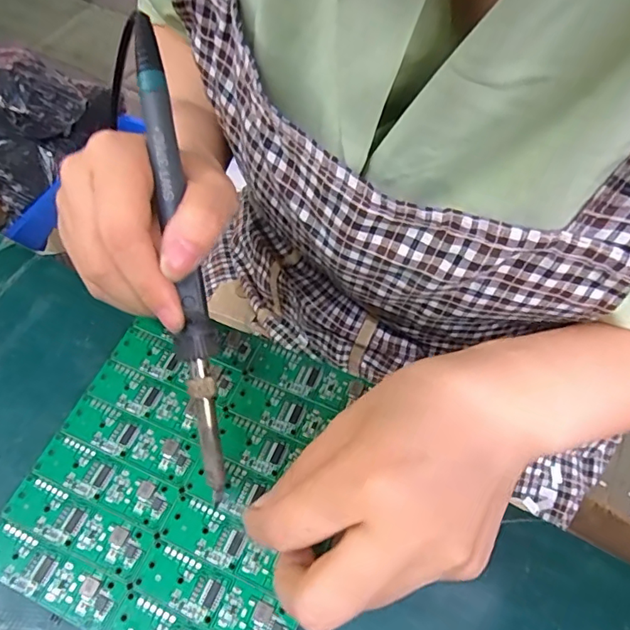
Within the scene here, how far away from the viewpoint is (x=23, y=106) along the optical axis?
90.8cm

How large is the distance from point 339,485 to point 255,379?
10.1cm

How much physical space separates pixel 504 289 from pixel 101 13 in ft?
6.685

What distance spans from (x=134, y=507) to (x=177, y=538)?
24mm

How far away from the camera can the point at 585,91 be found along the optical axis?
0.164 metres

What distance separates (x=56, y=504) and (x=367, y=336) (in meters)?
0.202

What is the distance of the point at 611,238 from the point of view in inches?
7.33

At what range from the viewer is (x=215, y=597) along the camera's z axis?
0.648 ft

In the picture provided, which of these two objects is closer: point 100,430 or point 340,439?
point 340,439

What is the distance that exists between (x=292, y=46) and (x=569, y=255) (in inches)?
5.40

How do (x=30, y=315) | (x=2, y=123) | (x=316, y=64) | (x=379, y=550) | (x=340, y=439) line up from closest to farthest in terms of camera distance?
(x=379, y=550)
(x=340, y=439)
(x=316, y=64)
(x=30, y=315)
(x=2, y=123)

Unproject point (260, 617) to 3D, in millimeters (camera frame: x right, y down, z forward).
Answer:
(-23, 122, 194)

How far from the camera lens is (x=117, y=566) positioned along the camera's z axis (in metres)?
0.200

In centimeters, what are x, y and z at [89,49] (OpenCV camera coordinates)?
(-75.0, -87.1, 162.6)

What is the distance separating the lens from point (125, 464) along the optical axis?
223 millimetres

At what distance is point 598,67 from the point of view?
6.34 inches

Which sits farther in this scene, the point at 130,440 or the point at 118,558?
the point at 130,440

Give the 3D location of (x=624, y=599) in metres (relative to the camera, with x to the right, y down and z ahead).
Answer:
(0.132, 0.124, 0.222)

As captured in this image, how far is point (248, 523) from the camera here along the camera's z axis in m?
0.187

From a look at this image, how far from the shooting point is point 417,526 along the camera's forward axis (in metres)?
0.156

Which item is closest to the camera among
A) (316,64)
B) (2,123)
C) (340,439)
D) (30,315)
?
(340,439)

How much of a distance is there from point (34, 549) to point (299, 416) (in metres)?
0.130

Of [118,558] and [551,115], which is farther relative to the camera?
[118,558]
